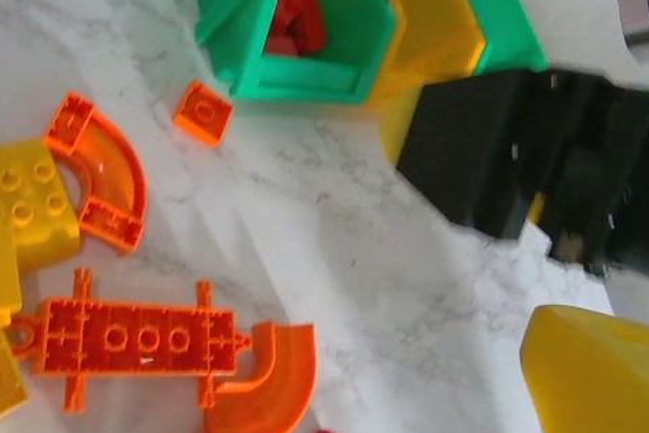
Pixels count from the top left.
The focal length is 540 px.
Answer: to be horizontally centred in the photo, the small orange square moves right.
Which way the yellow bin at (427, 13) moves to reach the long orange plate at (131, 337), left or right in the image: left.
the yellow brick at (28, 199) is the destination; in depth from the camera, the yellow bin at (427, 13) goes closer
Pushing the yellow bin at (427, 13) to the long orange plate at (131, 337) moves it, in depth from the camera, closer
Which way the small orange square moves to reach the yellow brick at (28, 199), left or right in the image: left.
